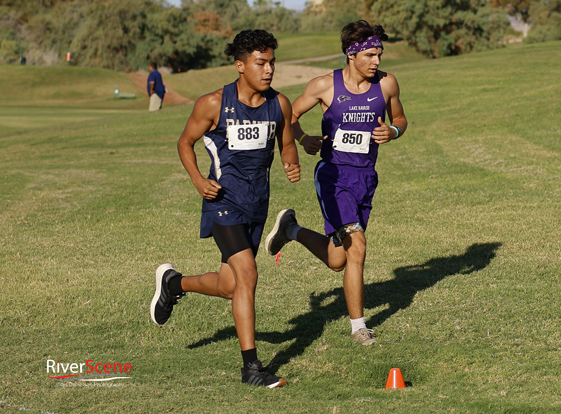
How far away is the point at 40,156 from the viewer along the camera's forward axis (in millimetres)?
36906

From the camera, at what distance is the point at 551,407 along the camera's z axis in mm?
8125

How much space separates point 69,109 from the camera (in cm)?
7562

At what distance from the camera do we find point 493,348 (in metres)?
10.2

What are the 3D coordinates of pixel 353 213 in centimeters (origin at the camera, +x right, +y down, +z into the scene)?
(62, 6, 1127)

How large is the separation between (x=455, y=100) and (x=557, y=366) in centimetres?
3758

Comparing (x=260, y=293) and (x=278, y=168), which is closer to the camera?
(x=260, y=293)

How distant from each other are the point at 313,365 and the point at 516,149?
20.5 meters

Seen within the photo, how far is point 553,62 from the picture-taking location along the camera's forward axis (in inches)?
2264

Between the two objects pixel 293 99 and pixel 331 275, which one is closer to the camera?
pixel 331 275

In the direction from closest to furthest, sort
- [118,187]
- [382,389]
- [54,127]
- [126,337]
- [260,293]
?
[382,389] → [126,337] → [260,293] → [118,187] → [54,127]

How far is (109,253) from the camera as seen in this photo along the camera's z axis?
54.3 ft

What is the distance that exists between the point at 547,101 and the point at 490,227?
21758 millimetres

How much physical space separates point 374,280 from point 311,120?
30.4m

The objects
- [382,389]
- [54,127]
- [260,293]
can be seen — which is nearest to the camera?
[382,389]

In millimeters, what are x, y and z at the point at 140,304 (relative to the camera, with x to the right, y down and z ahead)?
(-1325, 924, 12719)

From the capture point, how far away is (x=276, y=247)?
1330cm

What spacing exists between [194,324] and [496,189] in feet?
39.6

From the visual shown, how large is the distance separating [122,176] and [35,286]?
1511 centimetres

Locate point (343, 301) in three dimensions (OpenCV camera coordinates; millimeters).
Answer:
(620, 921, 13133)

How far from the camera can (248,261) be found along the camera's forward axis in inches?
376

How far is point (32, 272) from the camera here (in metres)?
14.6

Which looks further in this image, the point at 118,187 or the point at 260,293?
the point at 118,187
